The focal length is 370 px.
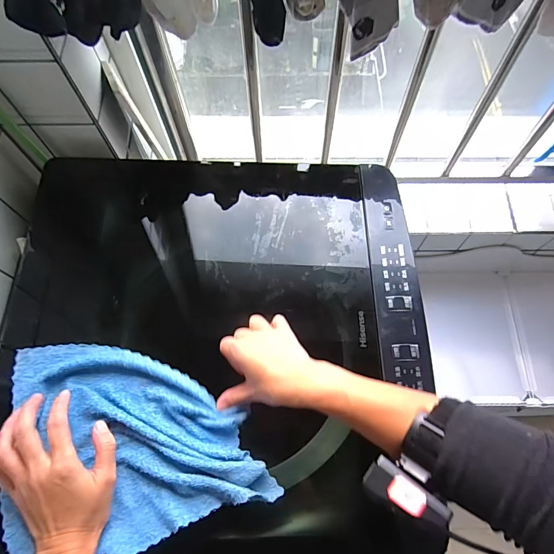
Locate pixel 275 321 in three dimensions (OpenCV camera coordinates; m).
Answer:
(0.000, 0.057, 0.462)

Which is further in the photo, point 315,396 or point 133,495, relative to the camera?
point 133,495

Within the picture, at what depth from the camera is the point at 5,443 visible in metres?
0.36

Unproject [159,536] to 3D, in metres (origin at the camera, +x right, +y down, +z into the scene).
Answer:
(-0.125, 0.278, 0.386)

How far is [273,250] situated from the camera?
531 mm

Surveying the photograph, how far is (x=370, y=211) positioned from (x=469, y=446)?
358mm

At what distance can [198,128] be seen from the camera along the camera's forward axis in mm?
747

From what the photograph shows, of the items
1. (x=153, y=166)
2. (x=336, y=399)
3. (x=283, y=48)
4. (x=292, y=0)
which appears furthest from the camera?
(x=153, y=166)

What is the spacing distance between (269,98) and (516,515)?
0.72 meters

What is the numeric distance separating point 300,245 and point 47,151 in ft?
1.38

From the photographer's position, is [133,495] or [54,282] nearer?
[133,495]

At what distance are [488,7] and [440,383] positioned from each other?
0.80 m

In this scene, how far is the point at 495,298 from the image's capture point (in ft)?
3.06

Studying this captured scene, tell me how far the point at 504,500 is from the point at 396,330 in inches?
9.70

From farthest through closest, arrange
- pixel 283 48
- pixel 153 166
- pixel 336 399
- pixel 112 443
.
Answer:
pixel 153 166 → pixel 283 48 → pixel 112 443 → pixel 336 399

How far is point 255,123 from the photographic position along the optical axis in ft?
2.20

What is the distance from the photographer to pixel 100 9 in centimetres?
44.6

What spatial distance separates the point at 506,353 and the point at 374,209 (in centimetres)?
61.9

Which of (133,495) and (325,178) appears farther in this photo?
(325,178)

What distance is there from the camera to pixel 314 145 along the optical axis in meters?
0.88

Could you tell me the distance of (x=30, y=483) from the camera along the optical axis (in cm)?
35.4

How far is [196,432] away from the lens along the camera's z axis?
428 mm

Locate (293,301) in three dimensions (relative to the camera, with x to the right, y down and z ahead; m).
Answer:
(0.023, 0.035, 0.499)
